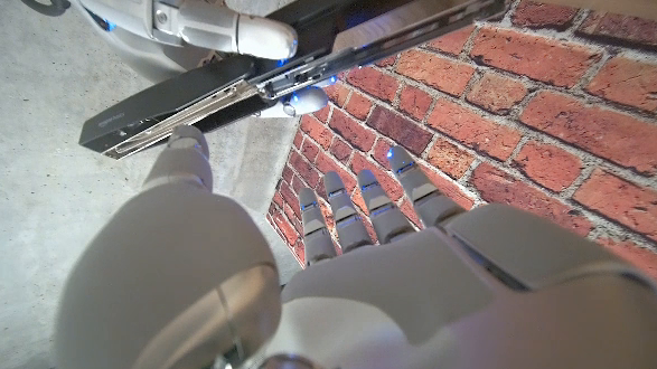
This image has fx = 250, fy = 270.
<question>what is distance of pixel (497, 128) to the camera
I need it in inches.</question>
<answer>~20.1 in</answer>
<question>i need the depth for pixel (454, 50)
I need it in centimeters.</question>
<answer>~56.1 cm</answer>
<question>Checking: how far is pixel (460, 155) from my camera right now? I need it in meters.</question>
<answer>~0.556 m</answer>
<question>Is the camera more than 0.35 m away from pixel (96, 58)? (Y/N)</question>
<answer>Y</answer>
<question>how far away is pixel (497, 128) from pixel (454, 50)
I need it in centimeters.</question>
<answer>~18.0 cm</answer>
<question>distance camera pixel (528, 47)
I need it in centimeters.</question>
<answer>~47.7 cm</answer>
